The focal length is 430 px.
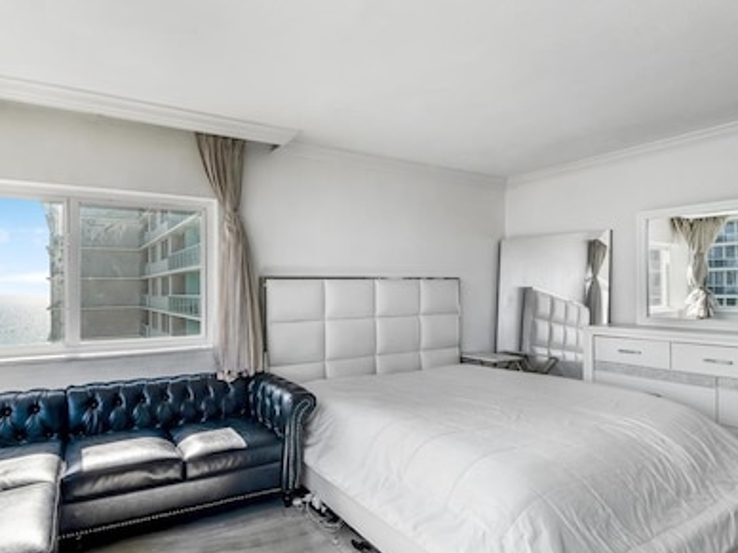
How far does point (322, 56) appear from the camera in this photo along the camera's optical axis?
218 centimetres

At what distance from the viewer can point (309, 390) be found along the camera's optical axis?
2.97 metres

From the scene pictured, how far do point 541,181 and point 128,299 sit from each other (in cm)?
417

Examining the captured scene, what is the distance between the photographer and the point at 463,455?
6.41ft

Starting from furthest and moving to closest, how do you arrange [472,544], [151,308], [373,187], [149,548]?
1. [373,187]
2. [151,308]
3. [149,548]
4. [472,544]

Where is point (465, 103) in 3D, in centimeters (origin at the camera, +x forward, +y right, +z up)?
(297, 56, 110)

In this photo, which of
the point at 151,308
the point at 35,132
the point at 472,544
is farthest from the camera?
the point at 151,308

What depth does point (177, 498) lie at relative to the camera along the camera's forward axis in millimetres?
2163

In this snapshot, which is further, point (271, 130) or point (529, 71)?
point (271, 130)

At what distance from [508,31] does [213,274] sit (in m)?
2.36

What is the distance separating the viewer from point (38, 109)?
2.45 m

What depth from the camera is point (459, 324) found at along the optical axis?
4617 mm

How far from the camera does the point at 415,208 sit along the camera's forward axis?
443 centimetres

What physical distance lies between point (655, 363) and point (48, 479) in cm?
412

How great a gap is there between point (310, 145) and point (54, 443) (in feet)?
9.29

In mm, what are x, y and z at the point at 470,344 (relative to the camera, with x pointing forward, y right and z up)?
(4887, 994, -742)

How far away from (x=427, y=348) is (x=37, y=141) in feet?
11.8

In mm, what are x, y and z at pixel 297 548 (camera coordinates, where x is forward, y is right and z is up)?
(2202, -400, -1433)

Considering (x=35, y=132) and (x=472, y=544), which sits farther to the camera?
(x=35, y=132)

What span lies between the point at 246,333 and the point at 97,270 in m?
1.14

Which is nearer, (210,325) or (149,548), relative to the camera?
(149,548)

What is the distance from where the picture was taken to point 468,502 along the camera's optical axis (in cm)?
177

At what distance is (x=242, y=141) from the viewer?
3.22 m
